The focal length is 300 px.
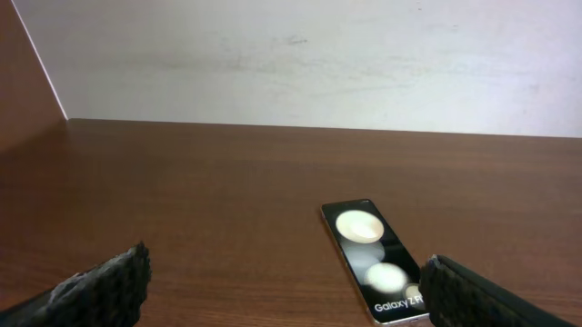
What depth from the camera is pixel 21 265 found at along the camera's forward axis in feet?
1.002

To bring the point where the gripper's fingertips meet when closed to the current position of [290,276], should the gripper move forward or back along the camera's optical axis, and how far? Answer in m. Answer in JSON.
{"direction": "forward", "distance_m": 0.202}

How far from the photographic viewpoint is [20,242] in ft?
1.099

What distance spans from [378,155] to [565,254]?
0.273 metres

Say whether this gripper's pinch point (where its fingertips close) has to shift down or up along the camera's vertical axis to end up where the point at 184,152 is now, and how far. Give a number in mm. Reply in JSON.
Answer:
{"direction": "up", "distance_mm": 56}

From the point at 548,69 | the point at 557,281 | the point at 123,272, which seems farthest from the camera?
the point at 548,69

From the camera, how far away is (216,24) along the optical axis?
54.4 cm

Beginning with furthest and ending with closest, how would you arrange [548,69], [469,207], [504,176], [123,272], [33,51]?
[33,51] > [548,69] > [504,176] > [469,207] > [123,272]

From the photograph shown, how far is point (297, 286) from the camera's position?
28.7 centimetres

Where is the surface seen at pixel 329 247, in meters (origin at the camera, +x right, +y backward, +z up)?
(0.043, -0.333, -0.094)

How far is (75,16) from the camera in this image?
0.555 m

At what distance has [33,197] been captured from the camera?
40.9 cm

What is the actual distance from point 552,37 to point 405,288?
54.0 centimetres

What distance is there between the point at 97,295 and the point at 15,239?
1.269ft

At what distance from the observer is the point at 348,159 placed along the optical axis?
508 mm

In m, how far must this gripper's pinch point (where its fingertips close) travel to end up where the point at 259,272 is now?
0.222

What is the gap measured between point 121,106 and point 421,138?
0.634m

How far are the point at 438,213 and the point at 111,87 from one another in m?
0.659

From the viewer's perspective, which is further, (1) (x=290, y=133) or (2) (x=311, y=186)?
(1) (x=290, y=133)

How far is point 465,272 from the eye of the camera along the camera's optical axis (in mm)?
79

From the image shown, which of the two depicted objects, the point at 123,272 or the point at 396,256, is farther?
the point at 396,256

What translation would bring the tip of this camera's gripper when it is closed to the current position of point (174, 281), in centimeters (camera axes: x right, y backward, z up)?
(-11.6, -19.6, -8.2)

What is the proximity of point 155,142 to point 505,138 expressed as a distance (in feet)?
2.260

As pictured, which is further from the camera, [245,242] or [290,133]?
[290,133]

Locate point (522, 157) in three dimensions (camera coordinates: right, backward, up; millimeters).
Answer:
(409, -519, 12)

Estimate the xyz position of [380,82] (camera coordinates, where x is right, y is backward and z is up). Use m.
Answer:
(0.172, -0.572, 0.160)

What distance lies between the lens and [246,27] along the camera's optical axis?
543 mm
